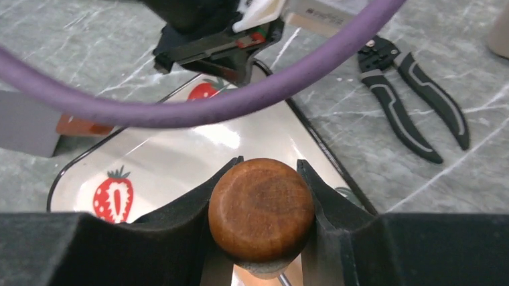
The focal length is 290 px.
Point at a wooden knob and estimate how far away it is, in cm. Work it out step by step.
Location: (262, 207)
Edge pixels: (224, 175), (300, 251)
Apparent size = √((300 − 224)² + (251 − 175)²) = 107 px
Physical size ≈ 3.2 cm
Distance from the camera = focal length × physical size / apparent size = 290 × 3.2 / 107 = 8.7 cm
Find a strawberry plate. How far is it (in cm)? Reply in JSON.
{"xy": [146, 165], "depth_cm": 29.9}
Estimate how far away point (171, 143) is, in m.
0.30
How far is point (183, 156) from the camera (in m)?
0.29
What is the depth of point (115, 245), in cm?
4.3
